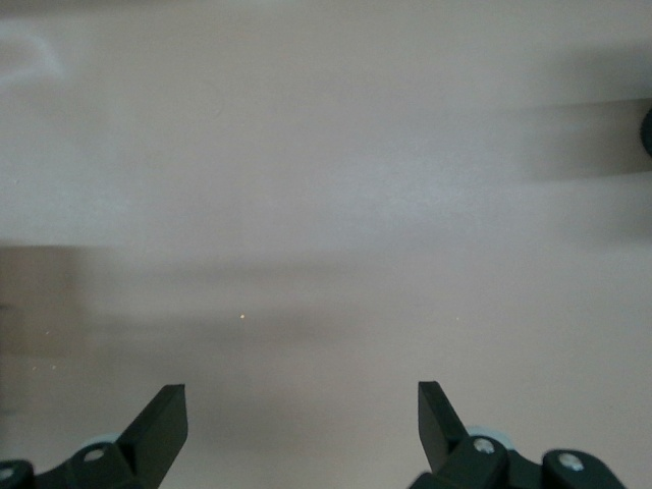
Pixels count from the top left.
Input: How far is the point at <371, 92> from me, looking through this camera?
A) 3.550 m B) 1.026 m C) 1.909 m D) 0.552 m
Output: D
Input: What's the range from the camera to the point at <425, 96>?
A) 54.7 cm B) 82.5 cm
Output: A
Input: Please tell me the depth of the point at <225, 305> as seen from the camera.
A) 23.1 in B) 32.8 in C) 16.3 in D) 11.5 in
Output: A
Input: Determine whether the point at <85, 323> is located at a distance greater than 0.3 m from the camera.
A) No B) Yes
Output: B
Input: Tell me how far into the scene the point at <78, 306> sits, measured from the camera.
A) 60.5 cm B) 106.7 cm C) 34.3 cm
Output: A
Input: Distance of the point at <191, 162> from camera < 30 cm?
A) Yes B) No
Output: B
